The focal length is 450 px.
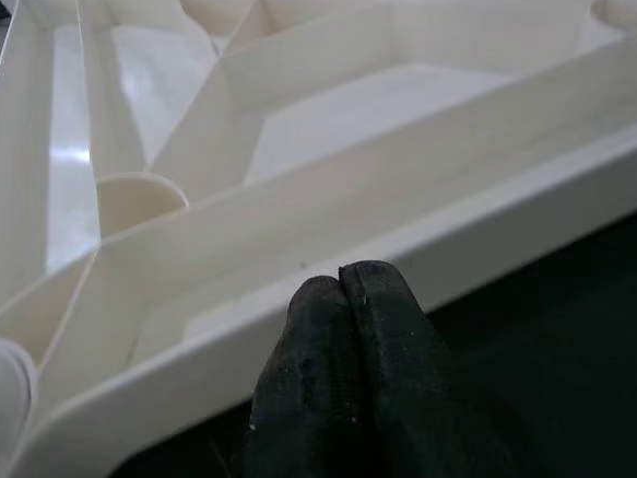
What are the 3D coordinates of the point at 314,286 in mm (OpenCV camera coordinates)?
(-1, 9, 86)

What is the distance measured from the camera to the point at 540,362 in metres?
0.114

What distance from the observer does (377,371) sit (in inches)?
2.48

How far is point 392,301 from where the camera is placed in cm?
7.8

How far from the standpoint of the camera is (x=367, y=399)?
0.062 metres

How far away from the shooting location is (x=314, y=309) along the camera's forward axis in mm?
76

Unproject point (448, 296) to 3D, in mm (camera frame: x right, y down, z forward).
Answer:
(36, 16, 124)

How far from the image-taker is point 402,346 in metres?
0.066

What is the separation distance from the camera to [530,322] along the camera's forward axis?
0.396 feet

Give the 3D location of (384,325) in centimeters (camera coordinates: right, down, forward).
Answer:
(1.0, 1.4, 7.1)

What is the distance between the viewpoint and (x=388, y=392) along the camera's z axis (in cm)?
6.0

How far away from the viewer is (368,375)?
2.50 inches
